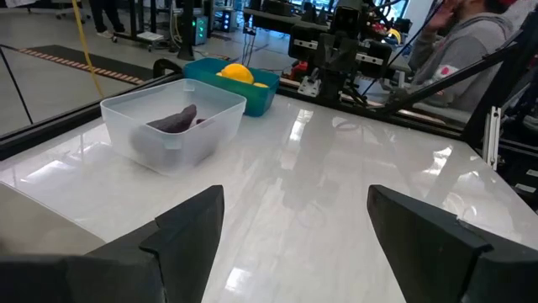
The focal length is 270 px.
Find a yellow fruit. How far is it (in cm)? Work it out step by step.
Pixel: (236, 71)
Opposite edges: (224, 68), (252, 76)
Size in the image = sqrt((252 - 224)**2 + (76 - 68)**2) = 29 px
Physical size ~ 6.0 cm
Depth = focal length * physical size / size in the image = 270 * 6.0 / 29 = 55.9 cm
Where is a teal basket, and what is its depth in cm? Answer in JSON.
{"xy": [200, 71], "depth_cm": 53.6}
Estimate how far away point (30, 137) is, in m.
0.343
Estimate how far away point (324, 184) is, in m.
0.401
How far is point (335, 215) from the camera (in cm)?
34.6
